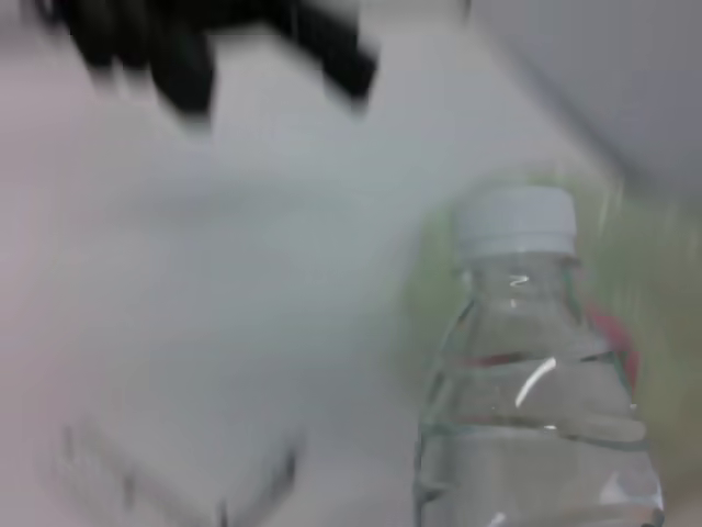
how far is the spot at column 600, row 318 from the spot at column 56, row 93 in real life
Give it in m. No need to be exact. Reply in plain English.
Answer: In the real scene, the spot at column 56, row 93 and the spot at column 600, row 318 are separated by 0.54 metres, point to point.
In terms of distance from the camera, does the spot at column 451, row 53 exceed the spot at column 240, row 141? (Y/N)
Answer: Y
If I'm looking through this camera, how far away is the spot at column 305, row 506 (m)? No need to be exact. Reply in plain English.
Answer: The distance from the camera to the spot at column 305, row 506 is 0.34 metres.
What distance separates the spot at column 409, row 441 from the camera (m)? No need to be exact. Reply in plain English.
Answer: From the look of it, the spot at column 409, row 441 is 0.38 metres from the camera.
